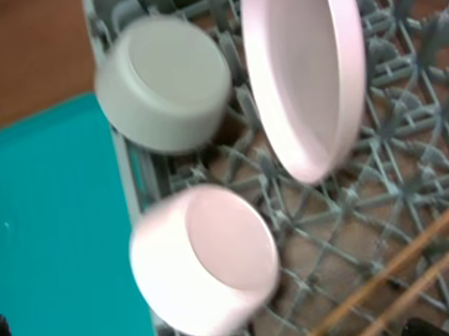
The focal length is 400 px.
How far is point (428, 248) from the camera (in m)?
0.337
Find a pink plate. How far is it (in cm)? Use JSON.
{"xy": [307, 71], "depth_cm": 30.1}
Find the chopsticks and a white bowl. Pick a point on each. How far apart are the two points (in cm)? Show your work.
Chopsticks: at (418, 289), depth ≈ 32.0 cm
White bowl: at (167, 80), depth ≈ 31.7 cm
Offset in the image plane ≈ 26.1 cm
Depth offset = 32.0 - 31.7 = 0.3 cm
Total distance = √(offset in the image plane² + depth offset²) = √(26.1² + 0.3²) = 26.1 cm
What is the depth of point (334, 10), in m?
0.206
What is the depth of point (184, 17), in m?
0.431
